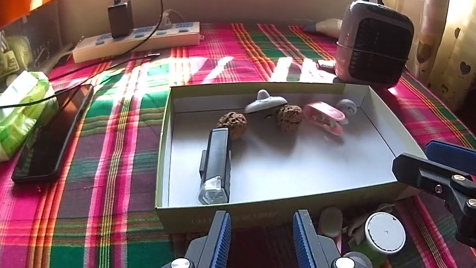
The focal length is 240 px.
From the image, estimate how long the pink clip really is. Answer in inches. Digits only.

1.8

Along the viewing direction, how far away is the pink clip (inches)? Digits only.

10.1

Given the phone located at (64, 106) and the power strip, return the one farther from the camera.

power strip

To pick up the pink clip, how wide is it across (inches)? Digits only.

1.0

